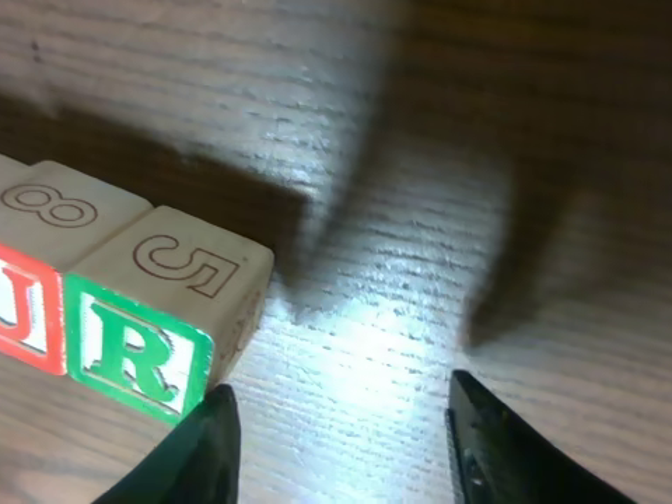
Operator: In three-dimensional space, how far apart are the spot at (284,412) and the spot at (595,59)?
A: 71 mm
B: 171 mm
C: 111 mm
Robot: C
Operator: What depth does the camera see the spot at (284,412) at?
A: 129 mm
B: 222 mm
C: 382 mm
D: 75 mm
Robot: A
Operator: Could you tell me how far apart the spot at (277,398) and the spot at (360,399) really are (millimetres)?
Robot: 24 mm
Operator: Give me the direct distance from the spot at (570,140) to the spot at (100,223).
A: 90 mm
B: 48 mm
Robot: A
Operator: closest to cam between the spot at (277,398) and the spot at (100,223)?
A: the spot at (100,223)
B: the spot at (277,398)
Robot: A
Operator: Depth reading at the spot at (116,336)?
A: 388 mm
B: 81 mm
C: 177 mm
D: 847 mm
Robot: B
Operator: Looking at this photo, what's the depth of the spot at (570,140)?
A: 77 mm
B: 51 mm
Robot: A
